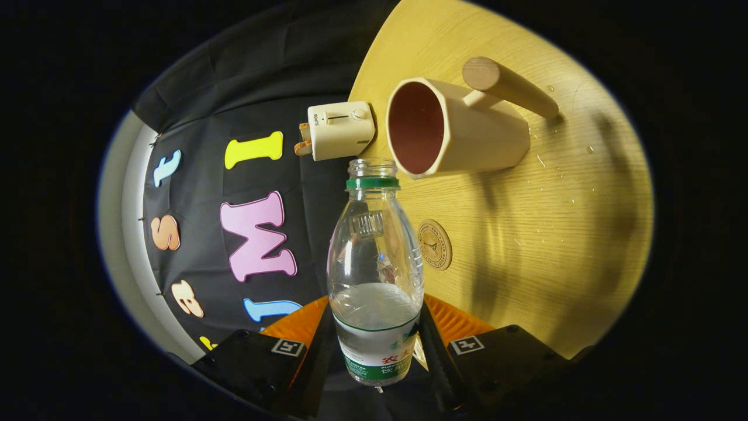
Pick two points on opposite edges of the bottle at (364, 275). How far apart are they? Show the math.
Actual size ≈ 5.6 cm
Opposite edges: (327, 277), (423, 274)
Apparent size = √((423 - 327)² + (277 - 274)²) = 96 px
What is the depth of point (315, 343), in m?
0.08
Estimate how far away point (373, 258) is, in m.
0.10
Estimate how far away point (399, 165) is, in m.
0.14
